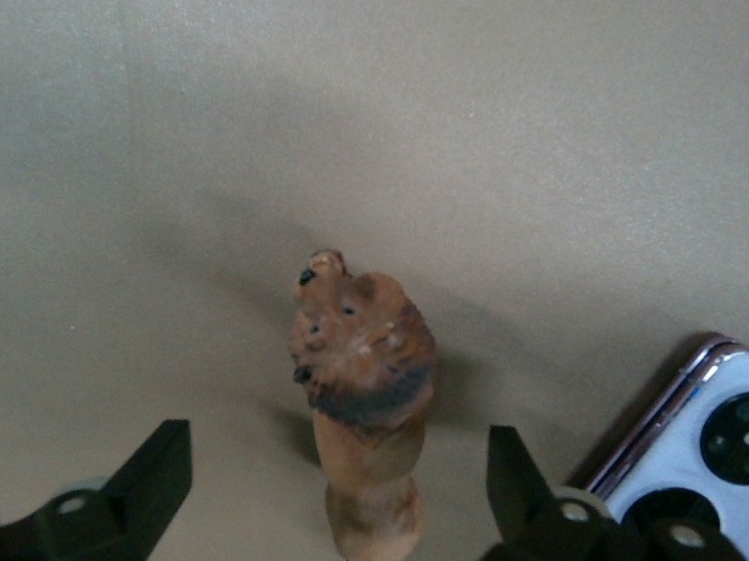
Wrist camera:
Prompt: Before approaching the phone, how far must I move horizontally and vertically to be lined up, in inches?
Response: Right 4.4 inches / up 0.2 inches.

